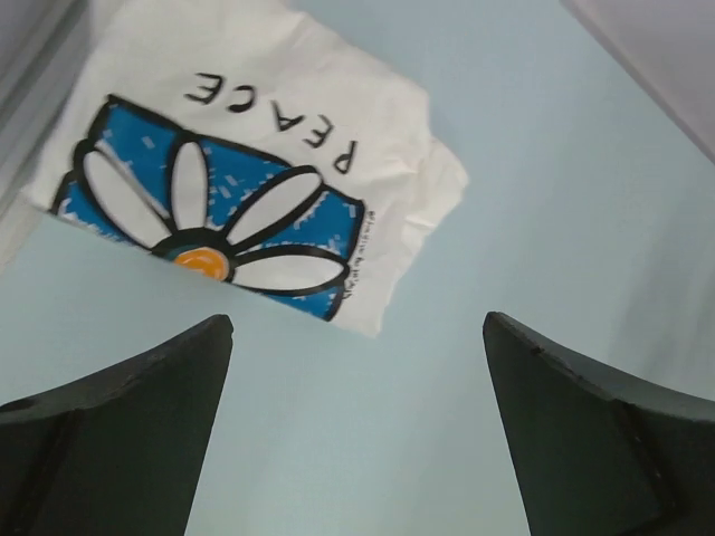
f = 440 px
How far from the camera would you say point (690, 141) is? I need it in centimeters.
53.1 cm.

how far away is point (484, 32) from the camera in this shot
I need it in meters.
0.406 m.

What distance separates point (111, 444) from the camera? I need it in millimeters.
77 mm.

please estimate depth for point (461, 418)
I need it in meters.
0.426 m.

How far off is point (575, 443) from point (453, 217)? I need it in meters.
0.330 m.

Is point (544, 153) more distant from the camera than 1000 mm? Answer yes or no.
No.

